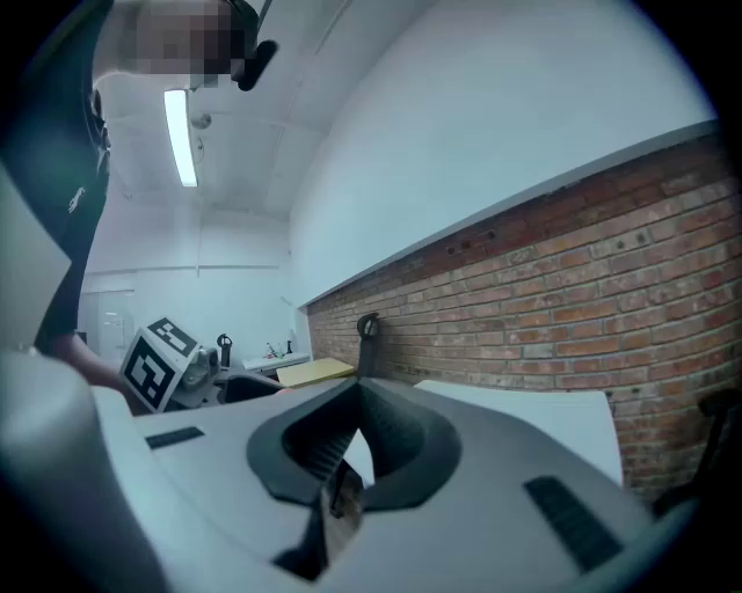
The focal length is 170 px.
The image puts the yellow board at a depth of 50.2 inches.
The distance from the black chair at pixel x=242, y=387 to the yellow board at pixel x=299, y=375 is 49.3 inches.
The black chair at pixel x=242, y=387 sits 7.7 inches from the camera.
